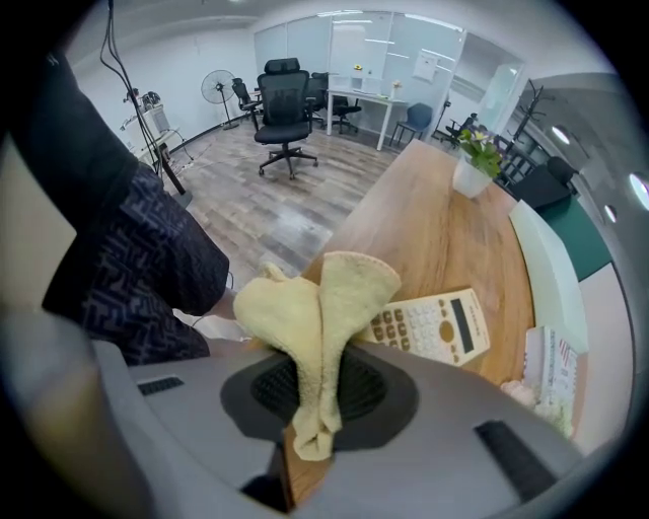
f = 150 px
Ranking point 288,267 and point 387,175 by distance from the camera, which comes out farther?
Point 288,267
Ranking point 305,142 and point 453,159 by distance from the camera, which comes out farther?
Point 305,142
Ranking point 347,284 and point 318,221 by distance from the camera, which comes out farther?
Point 318,221
